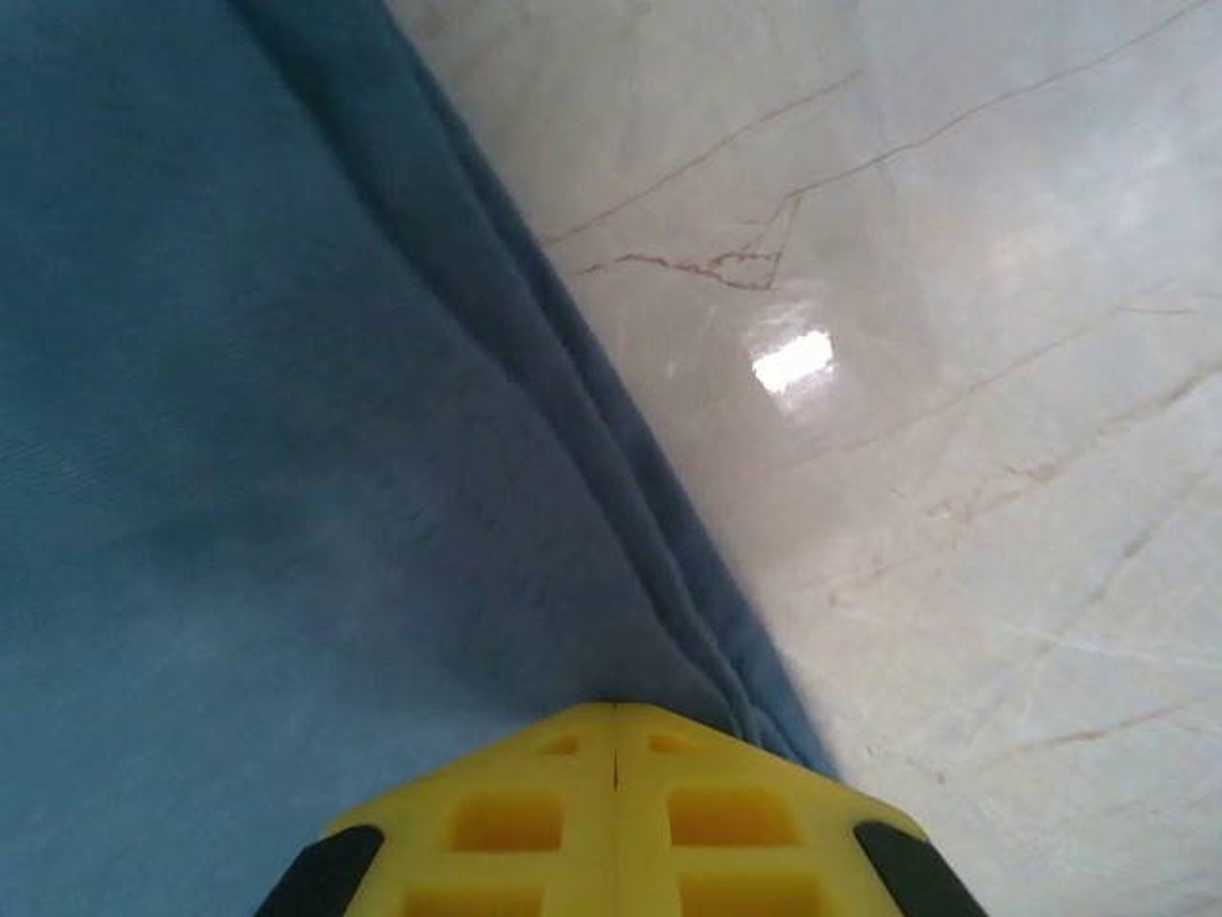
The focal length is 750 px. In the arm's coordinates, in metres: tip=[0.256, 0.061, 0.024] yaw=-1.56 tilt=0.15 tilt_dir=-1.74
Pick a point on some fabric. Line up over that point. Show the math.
Fabric: pixel (346, 514)
Going straight down, the gripper lands at: (601, 680)
Gap right in the image: about -0.028 m
Gap up in the image: about 0.031 m
Image right, in the arm's axes = (cos(yaw), sin(yaw)) = (cos(-1.56), sin(-1.56)) = (0.011, -1.000)
Image up, in the arm's axes = (-sin(yaw), cos(yaw)) = (1.000, 0.011)
Move = gap right * image right + gap up * image up = -0.028 * (0.011, -1.000) + 0.031 * (1.000, 0.011) = (0.031, 0.028) m
New position = tip + move = (0.256, 0.061) + (0.031, 0.028) = (0.287, 0.089) m
Distance to move = sqrt(0.031^2 + 0.028^2) = 0.042 m
Lined up already (within 0.02 m)? 0.042 >= 0.02, so no
